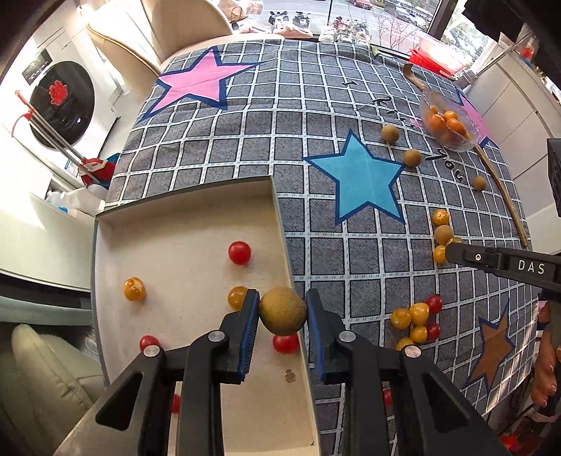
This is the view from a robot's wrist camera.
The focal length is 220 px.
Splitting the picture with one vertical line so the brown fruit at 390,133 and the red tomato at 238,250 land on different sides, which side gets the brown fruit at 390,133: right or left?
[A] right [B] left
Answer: A
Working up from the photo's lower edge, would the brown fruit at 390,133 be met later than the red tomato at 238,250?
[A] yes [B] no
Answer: A
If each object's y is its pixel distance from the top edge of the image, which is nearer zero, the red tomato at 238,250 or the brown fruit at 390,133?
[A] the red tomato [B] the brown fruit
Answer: B
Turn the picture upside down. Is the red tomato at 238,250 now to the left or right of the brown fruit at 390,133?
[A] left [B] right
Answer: B
